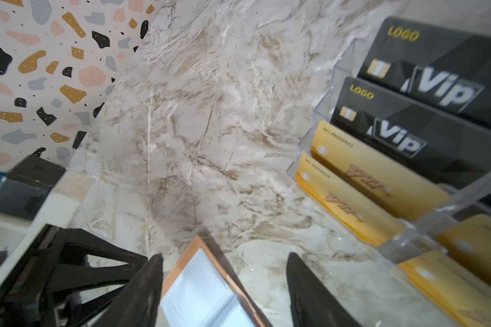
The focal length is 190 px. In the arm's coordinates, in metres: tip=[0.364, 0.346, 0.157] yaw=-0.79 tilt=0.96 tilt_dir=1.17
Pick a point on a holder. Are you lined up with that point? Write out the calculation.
Holder: at (200, 287)
Where the gripper would land if it went straight down: (286, 252)
Offset right in the picture ~ -0.108 m
Offset up in the picture ~ -0.039 m
Picture right, in the arm's axes = (cos(yaw), sin(yaw)) = (cos(-0.79), sin(-0.79)) = (0.704, -0.710)
Picture up, in the arm's axes = (-sin(yaw), cos(yaw)) = (0.710, 0.704)
Move = offset right * picture right + offset up * picture up = -0.108 * (0.704, -0.710) + (-0.039) * (0.710, 0.704) = (-0.104, 0.049) m
New position = tip + move = (0.364, 0.346) + (-0.104, 0.049) = (0.260, 0.395) m
Length of the move = sqrt((-0.104)**2 + 0.049**2) = 0.115 m
Lined up (within 0.02 m)? 0.115 >= 0.02, so no
